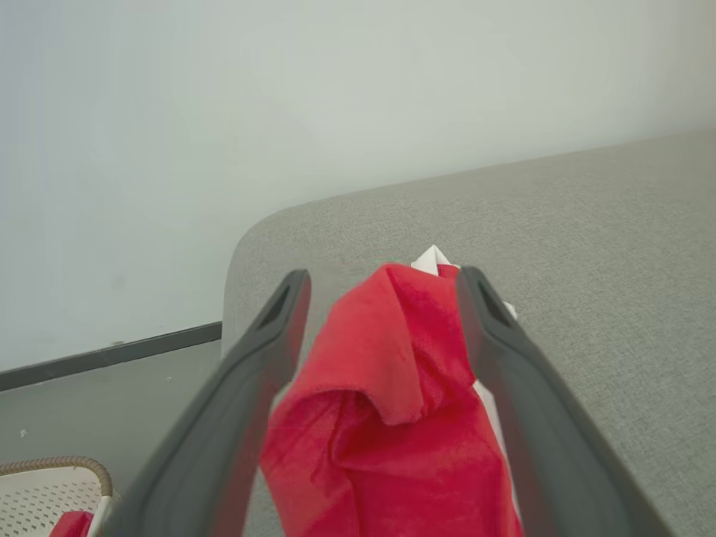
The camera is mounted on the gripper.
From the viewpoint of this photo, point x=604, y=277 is 30.6 centimeters away.
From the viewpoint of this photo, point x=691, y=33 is 50.1 centimeters away.
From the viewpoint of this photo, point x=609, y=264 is 31.6 centimeters away.
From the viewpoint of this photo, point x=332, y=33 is 43.4 centimeters away.
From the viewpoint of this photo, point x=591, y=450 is 5.8 centimeters away.
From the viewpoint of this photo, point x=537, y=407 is 6.7 centimeters away.
